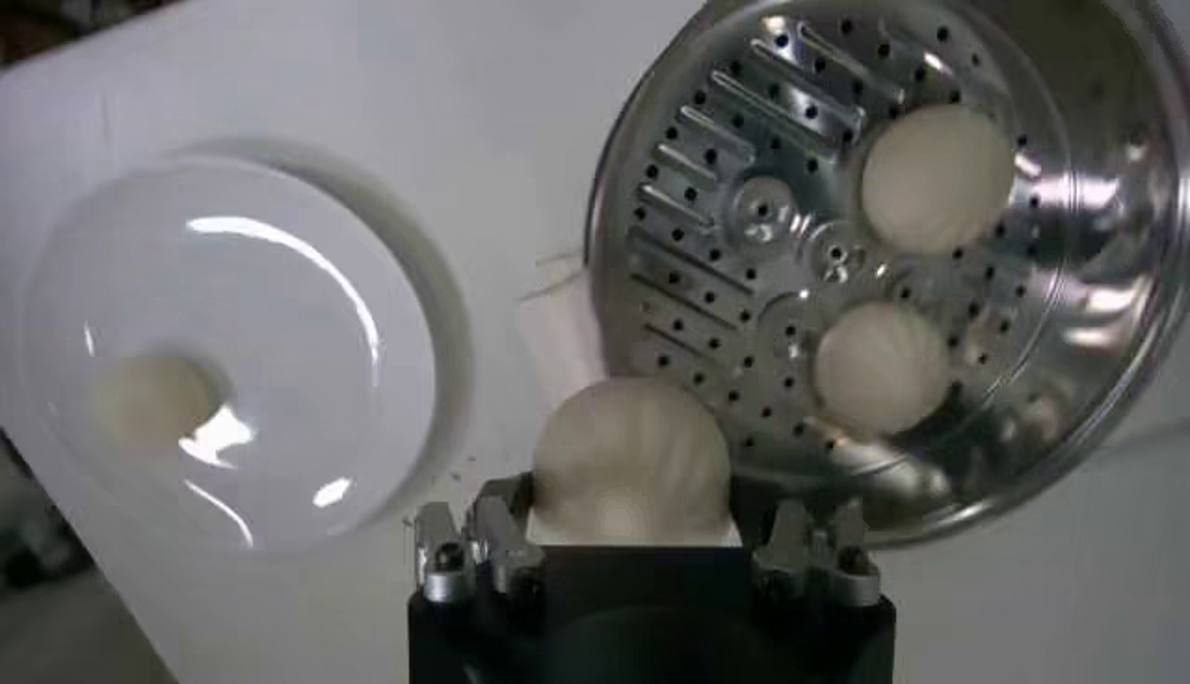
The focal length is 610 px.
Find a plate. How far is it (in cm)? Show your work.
Pixel: (212, 274)
Endpoints: (69, 217), (390, 494)
Size in pixels = √((390 - 69)² + (494 - 217)²) = 424 px
Physical size ≈ 32.4 cm
Depth = focal length × physical size / size in pixels = 610 × 32.4 / 424 = 46.6 cm
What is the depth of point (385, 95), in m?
0.455
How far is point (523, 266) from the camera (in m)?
0.493
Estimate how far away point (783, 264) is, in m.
0.354
